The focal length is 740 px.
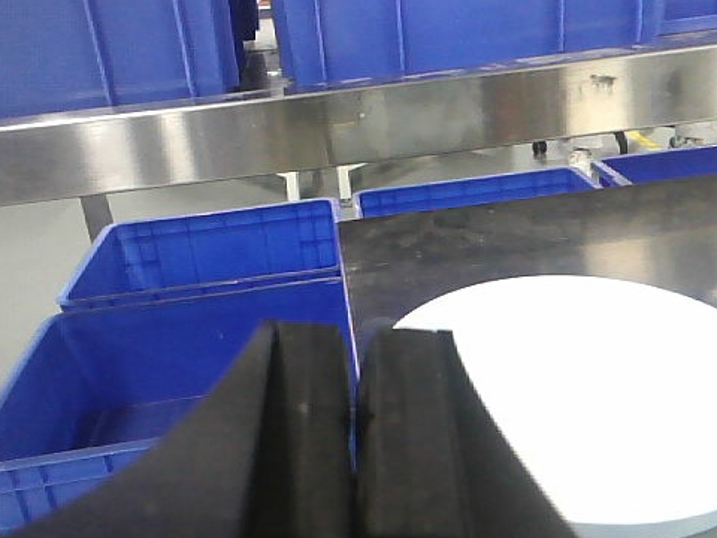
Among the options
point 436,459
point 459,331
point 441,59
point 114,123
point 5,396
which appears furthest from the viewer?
point 5,396

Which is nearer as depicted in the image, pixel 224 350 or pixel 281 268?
pixel 224 350

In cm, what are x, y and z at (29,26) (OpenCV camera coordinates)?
(-25.4, -18.7, 54.7)

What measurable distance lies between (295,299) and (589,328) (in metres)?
0.729

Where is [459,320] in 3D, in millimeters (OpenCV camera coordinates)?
(57, 29, 415)

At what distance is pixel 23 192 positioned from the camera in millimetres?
556

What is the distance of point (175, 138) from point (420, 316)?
257 millimetres

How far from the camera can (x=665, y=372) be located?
37.2 centimetres

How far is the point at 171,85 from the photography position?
57.5 cm

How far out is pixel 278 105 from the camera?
0.547 m

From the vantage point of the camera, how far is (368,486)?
0.082 m

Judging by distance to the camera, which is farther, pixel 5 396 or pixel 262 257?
pixel 262 257

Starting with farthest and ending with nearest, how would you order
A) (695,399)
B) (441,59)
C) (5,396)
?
(5,396) > (441,59) > (695,399)

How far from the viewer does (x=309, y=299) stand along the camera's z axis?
110.8 centimetres

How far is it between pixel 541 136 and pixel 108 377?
824 mm

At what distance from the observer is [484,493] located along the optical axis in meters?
0.080

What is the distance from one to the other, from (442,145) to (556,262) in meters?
0.138

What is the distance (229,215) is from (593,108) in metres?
0.846

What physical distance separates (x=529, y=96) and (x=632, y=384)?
0.272 m

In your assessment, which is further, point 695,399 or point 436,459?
point 695,399

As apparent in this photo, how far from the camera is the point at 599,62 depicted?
0.554 meters

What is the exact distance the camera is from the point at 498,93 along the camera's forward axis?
0.559 m

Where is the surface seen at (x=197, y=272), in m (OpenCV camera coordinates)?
(-0.292, 0.006, 1.328)
